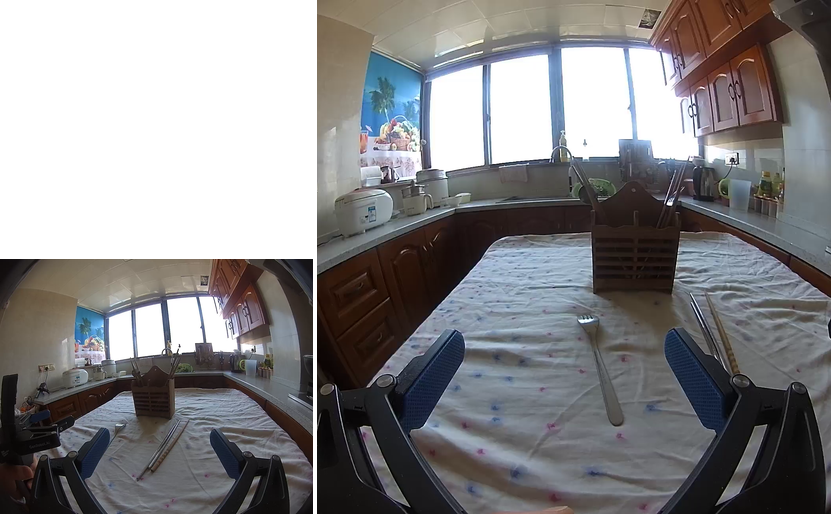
1. Give me the direct distance from the spot at pixel (162, 293) to the spot at pixel (146, 305). I need it in cm. Digits only.
39.9
2. Camera distance of the chopsticks located at (164, 454) in cm? Digits only.
23.8
3. From where this photo was taken, how far away is the spot at pixel (176, 333) in cm? Digits only.
195.0
4. Which is farther away in this picture, the spot at pixel (257, 369) or the spot at pixel (162, 293)?
spot at pixel (162, 293)
